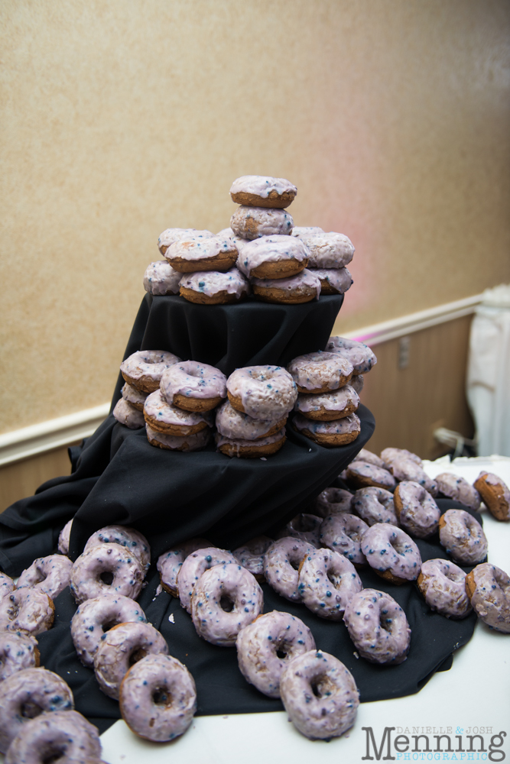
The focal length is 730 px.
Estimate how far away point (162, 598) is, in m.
0.91
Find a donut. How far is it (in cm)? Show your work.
Location: (271, 649)
Opposite edges: (248, 681), (293, 616)
Span in pixels = sqrt((293 - 248)**2 + (681 - 616)**2) = 79 px
Physical span ~ 8.7 cm
Distance = focal length * physical span / span in pixels = 730 * 8.7 / 79 = 80.4 cm
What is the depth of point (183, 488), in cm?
88.6
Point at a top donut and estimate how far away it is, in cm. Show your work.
Location: (262, 192)
Opposite edges: (230, 189), (297, 193)
Span in pixels = sqrt((297 - 230)**2 + (193 - 189)**2) = 67 px
Physical span ~ 8.5 cm
Distance = focal length * physical span / span in pixels = 730 * 8.5 / 67 = 92.6 cm
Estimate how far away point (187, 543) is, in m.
0.94
